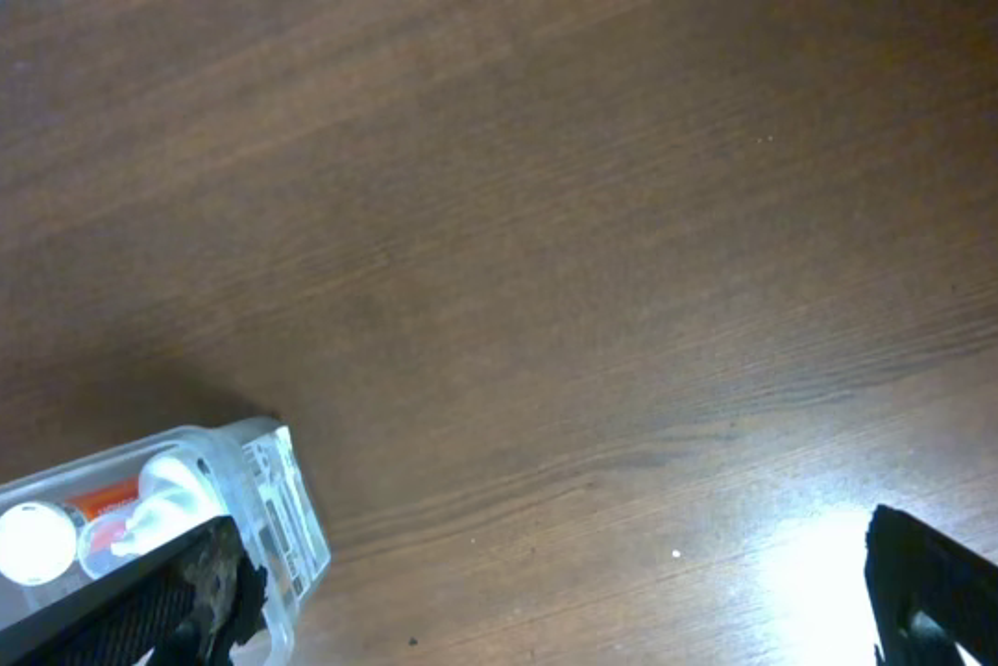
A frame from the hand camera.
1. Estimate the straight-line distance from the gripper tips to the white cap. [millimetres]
266
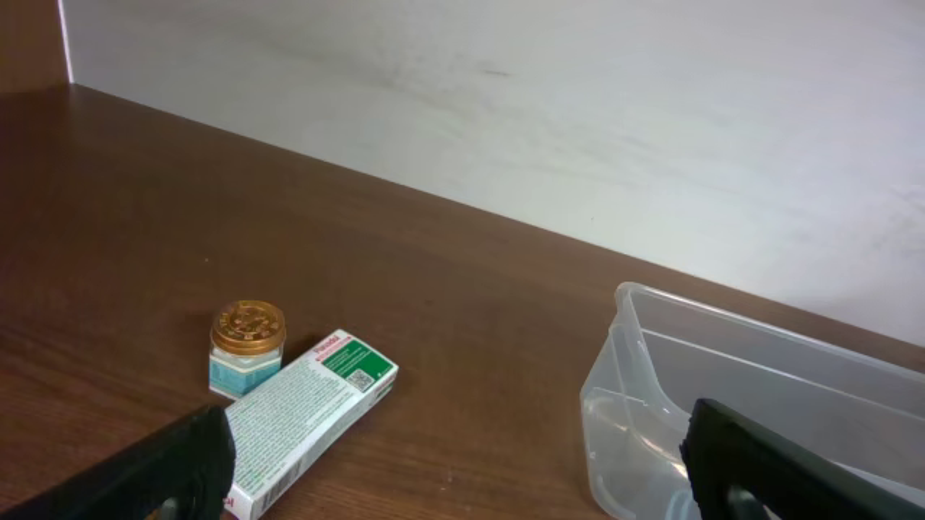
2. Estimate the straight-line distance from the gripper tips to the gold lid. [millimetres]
209
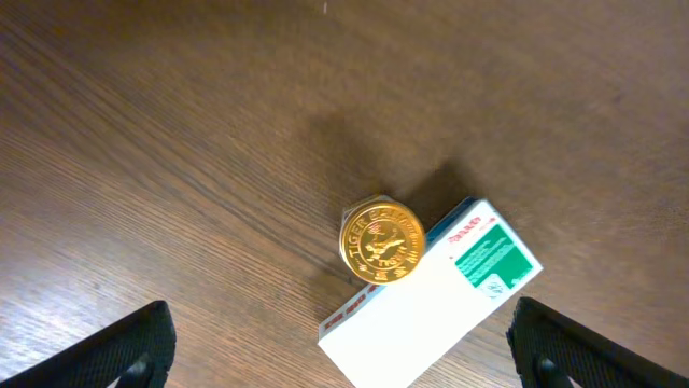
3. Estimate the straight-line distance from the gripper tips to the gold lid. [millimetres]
73
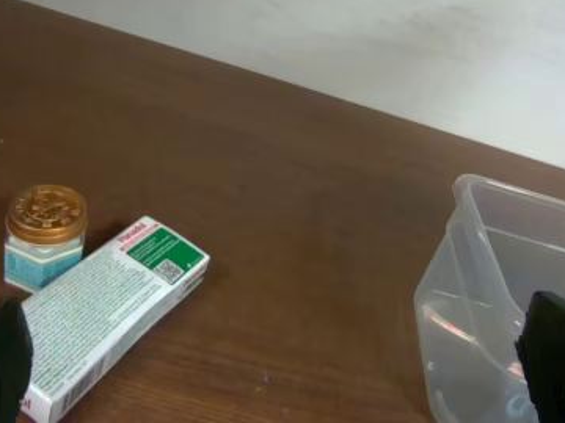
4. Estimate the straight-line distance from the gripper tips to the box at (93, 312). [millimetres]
185
